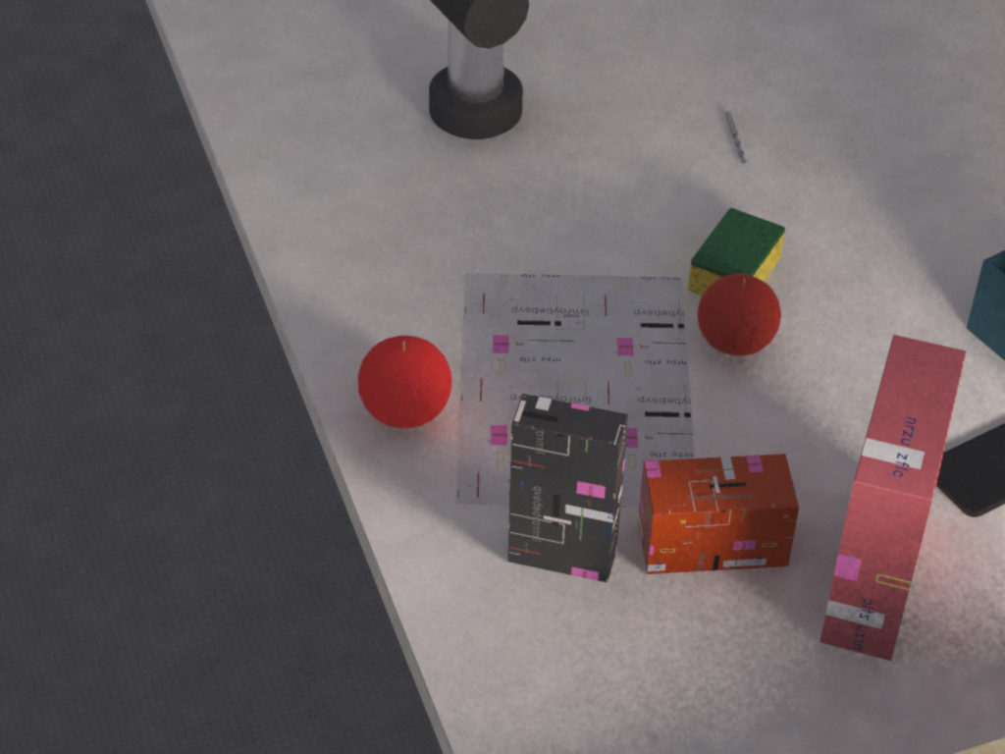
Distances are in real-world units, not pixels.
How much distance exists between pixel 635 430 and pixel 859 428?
0.202 meters

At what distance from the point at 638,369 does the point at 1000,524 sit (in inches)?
13.96

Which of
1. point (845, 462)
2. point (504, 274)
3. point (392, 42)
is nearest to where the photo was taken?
point (845, 462)

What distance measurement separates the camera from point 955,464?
5.751 ft

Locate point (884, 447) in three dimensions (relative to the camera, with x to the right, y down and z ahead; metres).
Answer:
(0.289, 0.053, 1.508)

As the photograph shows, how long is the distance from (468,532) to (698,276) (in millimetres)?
371

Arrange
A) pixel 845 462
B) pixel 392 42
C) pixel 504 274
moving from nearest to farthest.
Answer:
pixel 845 462 → pixel 504 274 → pixel 392 42

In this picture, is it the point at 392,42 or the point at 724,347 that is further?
the point at 392,42

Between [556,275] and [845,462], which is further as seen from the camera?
[556,275]

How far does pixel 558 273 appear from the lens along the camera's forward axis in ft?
6.344

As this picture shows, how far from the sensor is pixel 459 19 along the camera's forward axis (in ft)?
6.467

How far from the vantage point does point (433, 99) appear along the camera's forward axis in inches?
81.61

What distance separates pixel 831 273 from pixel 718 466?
364 mm

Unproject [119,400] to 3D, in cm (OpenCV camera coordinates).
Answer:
(-52.3, 3.1, 271.8)

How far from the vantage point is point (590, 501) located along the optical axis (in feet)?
5.238

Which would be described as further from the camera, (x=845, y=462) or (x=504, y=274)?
(x=504, y=274)

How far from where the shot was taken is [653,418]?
179.8 cm

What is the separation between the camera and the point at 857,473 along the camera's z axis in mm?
1488

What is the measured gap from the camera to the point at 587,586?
1.660 meters

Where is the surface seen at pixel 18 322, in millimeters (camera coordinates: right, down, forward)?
(-686, -77, 2823)

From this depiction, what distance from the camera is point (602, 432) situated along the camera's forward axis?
1.552 m

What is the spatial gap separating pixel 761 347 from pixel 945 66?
20.96 inches

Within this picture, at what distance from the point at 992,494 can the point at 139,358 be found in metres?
1.406
